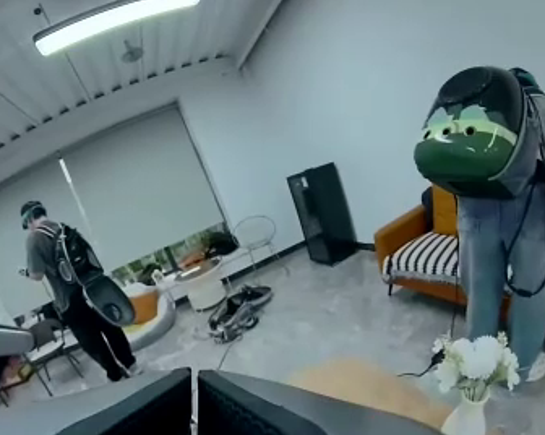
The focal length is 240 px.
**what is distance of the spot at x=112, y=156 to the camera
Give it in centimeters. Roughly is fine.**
Roughly 264 centimeters.

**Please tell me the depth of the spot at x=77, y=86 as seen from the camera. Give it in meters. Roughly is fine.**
Maybe 1.94 meters.

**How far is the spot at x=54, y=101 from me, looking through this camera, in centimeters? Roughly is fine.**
188 centimeters.

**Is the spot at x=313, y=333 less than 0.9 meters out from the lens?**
No.

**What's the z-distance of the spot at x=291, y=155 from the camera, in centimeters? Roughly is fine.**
It's about 318 centimeters away.

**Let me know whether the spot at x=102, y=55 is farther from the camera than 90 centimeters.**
Yes.

